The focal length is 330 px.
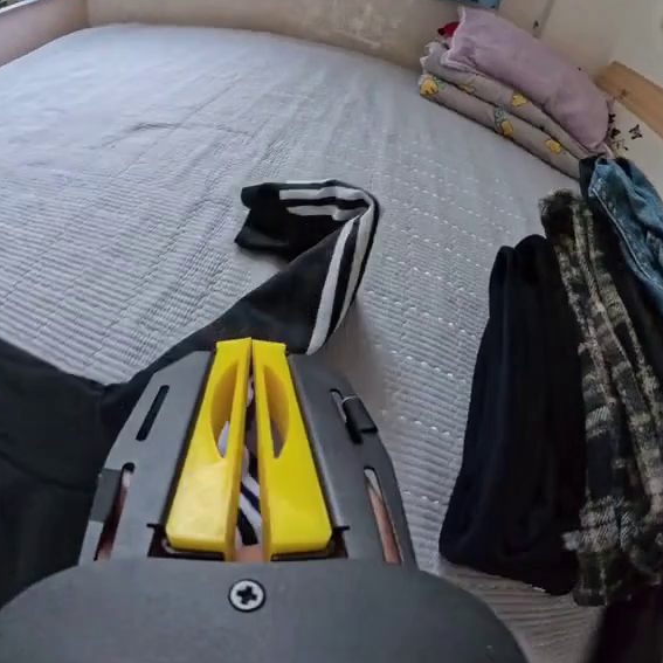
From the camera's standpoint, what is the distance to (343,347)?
12.39 inches

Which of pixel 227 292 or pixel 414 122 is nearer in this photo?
pixel 227 292

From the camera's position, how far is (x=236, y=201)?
386 mm

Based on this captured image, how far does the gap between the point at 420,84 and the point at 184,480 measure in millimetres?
1148

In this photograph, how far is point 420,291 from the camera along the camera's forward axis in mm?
388

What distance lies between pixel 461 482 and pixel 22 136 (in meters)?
0.861

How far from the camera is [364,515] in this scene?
6.5 cm

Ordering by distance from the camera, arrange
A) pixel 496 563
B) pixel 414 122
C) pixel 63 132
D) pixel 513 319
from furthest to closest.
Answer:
1. pixel 414 122
2. pixel 63 132
3. pixel 513 319
4. pixel 496 563

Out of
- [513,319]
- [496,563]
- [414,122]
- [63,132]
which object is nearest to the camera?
[496,563]

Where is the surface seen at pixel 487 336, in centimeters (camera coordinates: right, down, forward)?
(18.2, 0.4, 36.8)

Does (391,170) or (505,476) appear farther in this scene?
(391,170)

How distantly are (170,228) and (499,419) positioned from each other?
38.7 cm

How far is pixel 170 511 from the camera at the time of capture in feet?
0.185

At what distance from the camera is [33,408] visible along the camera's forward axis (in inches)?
7.20

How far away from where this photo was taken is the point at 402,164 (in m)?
0.555

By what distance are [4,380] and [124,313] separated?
0.427ft

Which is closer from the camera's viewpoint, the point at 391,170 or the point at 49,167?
the point at 49,167

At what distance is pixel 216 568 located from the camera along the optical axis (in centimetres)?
4.4

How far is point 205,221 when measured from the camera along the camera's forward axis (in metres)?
0.354

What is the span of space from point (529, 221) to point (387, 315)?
46.2cm

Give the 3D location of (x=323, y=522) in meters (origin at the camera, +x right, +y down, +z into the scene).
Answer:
(0.000, 0.040, 0.062)

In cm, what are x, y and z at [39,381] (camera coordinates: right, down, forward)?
(-23.5, 4.1, 19.3)

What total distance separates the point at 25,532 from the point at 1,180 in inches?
20.25
